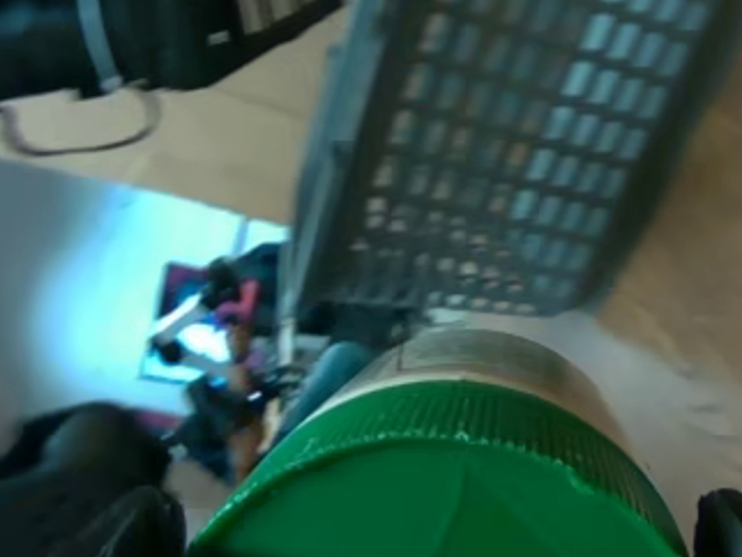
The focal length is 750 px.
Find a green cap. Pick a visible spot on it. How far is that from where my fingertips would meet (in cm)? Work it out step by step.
Where the fingertips would meet: pixel (457, 531), depth ≈ 9.5 cm
Green cap: pixel (448, 537), depth ≈ 8.8 cm
Ahead = object depth − fingertip depth = 8.8 − 9.5 = -0.7 cm
Right of the fingertips ≈ -0.1 cm
Down from the fingertips ≈ -0.2 cm
Total distance = √(ahead² + right² + down²) = √((-0.7)² + (-0.1)² + (-0.2)²) = 0.7 cm
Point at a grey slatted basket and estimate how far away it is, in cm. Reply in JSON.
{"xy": [528, 67], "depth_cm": 54.4}
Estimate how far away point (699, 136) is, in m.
0.61
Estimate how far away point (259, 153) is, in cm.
88.0
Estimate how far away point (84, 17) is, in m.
0.35
